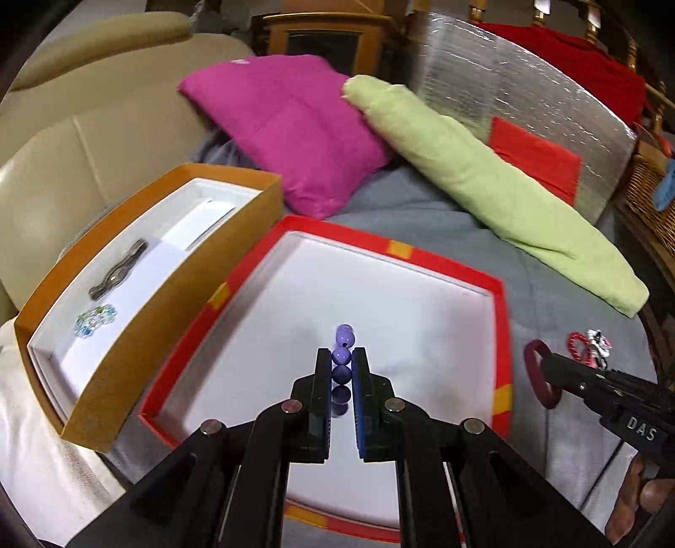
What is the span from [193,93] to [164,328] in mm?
414

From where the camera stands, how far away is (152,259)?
0.261 m

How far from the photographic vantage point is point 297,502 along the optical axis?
0.440ft

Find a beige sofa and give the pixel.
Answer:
(63, 139)

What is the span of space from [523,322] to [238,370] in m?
0.339

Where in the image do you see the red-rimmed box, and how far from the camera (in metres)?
[502,321], 0.226 metres

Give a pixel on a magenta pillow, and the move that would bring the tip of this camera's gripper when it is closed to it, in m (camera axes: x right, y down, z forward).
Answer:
(291, 127), offset (-0.067, -0.275, 0.194)

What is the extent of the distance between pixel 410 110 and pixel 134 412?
53.9 cm

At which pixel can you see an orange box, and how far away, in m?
(169, 291), 0.183 m

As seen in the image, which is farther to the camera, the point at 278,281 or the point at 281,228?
the point at 281,228

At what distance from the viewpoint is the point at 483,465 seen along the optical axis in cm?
4.8

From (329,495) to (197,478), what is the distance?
0.139 m

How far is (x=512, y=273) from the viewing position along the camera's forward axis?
13.50 inches

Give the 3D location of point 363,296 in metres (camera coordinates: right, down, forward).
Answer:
(0.026, 0.007, 0.258)

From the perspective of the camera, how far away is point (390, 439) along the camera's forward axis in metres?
0.068

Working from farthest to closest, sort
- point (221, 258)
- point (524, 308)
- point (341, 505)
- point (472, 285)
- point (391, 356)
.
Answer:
point (524, 308) > point (472, 285) > point (221, 258) > point (391, 356) > point (341, 505)

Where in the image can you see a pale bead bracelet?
[95, 321]

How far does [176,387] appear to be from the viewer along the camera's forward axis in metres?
0.173

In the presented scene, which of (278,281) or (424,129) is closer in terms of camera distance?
(278,281)

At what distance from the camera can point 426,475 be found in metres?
0.049

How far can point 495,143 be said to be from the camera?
0.714m

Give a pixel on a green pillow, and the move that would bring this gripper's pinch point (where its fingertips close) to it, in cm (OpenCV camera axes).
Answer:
(485, 177), offset (25.9, -23.0, 23.6)

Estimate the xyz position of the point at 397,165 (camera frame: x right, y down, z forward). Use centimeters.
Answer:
(12.0, -24.5, 46.1)
